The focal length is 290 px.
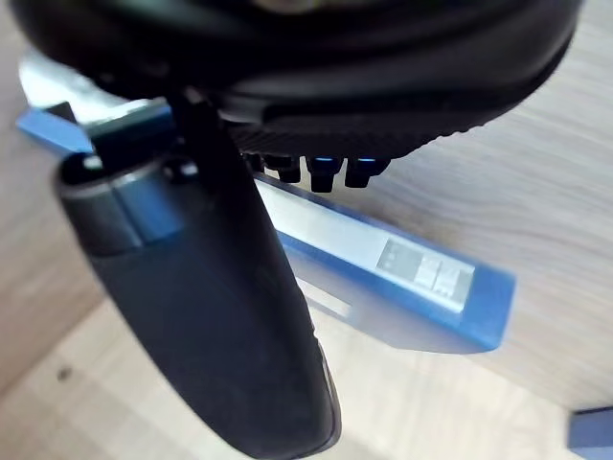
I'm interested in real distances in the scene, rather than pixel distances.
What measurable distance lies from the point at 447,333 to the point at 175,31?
0.132 meters

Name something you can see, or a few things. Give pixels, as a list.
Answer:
- white label (427, 272)
- blue folder (402, 287)

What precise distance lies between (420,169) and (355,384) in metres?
0.258

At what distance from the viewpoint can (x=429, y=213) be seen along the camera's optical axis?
0.814 feet

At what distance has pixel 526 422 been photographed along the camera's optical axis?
32.3cm

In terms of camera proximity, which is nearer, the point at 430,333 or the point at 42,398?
the point at 430,333

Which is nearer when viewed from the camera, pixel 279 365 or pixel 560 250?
pixel 279 365

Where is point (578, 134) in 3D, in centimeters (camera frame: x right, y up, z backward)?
(14.5, 5.3, -15.6)

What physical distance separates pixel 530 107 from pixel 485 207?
0.259 feet

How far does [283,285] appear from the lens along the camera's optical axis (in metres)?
0.065

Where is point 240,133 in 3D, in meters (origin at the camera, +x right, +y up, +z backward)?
(-0.016, 0.022, -0.066)

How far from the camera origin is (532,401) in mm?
338

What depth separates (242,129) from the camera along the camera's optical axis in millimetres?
63

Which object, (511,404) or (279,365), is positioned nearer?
(279,365)

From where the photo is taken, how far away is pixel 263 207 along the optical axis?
0.202 ft

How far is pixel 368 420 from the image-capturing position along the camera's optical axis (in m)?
0.322

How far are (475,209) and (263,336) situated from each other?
217 mm

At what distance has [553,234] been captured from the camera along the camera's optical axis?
0.207 metres
